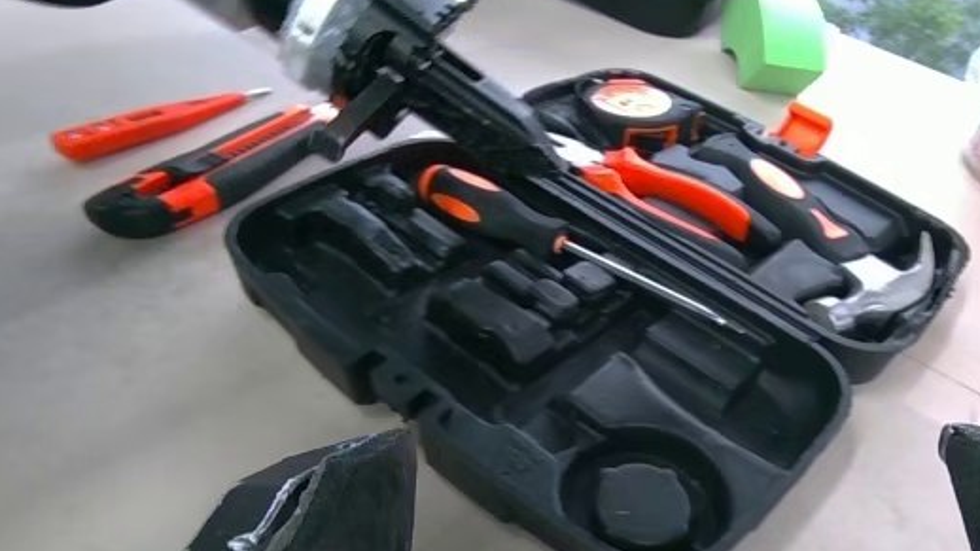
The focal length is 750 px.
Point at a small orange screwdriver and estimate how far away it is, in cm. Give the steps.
Pixel: (154, 122)
Opposite edges: (56, 151), (269, 90)
Size in the image = sqrt((269 - 56)^2 + (151 - 90)^2) = 222 px
Physical size ≈ 12.0 cm
Distance from the camera = focal length * physical size / size in the image = 750 * 12.0 / 222 = 40.5 cm
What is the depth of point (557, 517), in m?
0.239
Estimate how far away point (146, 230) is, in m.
0.330
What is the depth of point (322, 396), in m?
0.293
